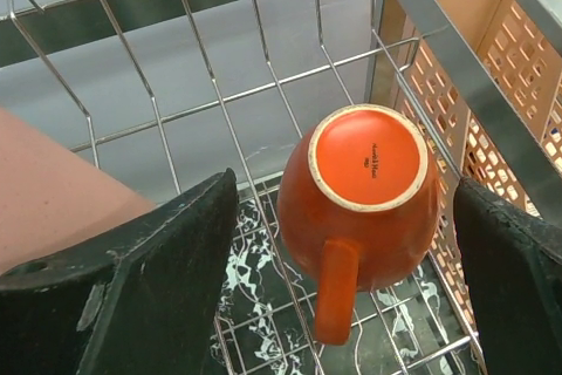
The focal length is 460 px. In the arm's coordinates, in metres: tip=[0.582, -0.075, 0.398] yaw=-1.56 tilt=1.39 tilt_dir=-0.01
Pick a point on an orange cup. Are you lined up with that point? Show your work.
Orange cup: at (363, 196)
Spot straight below the gripper: (342, 185)
Error right in the image ≈ 0.006 m
Error up in the image ≈ -0.006 m
Image right, in the arm's axes = (cos(yaw), sin(yaw)) = (cos(-1.56), sin(-1.56)) = (0.011, -1.000)
Image up, in the arm's axes = (-sin(yaw), cos(yaw)) = (1.000, 0.011)
Move = error right · image right + error up · image up = 0.006 · (0.011, -1.000) + (-0.006) · (1.000, 0.011) = (-0.006, -0.006) m
New position = tip + move = (0.582, -0.075) + (-0.006, -0.006) = (0.576, -0.081) m
Distance to move = √((-0.006)² + (-0.006)²) = 0.008 m
Lined up (within 0.02 m)? 0.008 < 0.02, so yes
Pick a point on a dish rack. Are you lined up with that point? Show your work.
Dish rack: at (545, 19)
Spot straight below the gripper: (342, 185)
Error right in the image ≈ 0.072 m
Error up in the image ≈ 0.058 m
Image right, in the arm's axes = (cos(yaw), sin(yaw)) = (cos(-1.56), sin(-1.56)) = (0.011, -1.000)
Image up, in the arm's axes = (-sin(yaw), cos(yaw)) = (1.000, 0.011)
Move = error right · image right + error up · image up = 0.072 · (0.011, -1.000) + 0.058 · (1.000, 0.011) = (0.059, -0.071) m
New position = tip + move = (0.582, -0.075) + (0.059, -0.071) = (0.641, -0.146) m
Distance to move = √(0.059² + (-0.071)²) = 0.092 m
Lined up (within 0.02 m)? 0.092 ≥ 0.02, so no
